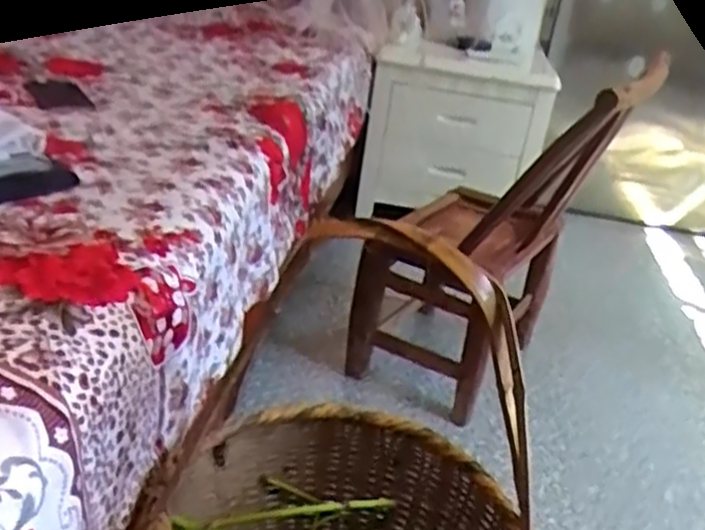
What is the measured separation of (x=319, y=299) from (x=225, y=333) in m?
0.588

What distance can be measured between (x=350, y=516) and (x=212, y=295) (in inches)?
13.17

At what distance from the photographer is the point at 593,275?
79.61 inches

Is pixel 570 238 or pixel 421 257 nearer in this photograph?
pixel 421 257

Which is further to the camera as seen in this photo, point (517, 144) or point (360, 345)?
point (517, 144)

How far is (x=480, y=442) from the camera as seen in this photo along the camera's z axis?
130.7 cm

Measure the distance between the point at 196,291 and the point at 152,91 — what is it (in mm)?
615

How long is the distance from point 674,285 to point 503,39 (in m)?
0.826

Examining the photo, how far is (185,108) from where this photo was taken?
1.160 m

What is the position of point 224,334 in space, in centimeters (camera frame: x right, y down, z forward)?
(-16.5, 8.9, 93.6)

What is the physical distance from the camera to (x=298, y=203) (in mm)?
1378

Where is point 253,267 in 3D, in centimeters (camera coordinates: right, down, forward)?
(-15.0, 0.4, 109.4)

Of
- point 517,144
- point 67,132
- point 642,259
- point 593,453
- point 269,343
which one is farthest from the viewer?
point 642,259

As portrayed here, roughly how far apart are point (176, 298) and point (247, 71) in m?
0.820

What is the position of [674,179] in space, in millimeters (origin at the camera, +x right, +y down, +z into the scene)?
(1012, -267, 2276)

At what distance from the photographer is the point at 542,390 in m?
1.408

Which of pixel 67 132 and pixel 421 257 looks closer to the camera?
pixel 67 132

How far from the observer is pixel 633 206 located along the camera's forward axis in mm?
2344

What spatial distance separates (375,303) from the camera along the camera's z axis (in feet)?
4.446

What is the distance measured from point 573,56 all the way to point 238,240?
1585mm

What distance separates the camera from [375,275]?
1.301 metres

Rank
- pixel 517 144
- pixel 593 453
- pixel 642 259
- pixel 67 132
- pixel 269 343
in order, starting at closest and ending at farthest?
pixel 67 132 → pixel 593 453 → pixel 269 343 → pixel 517 144 → pixel 642 259

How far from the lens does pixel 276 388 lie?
4.531ft
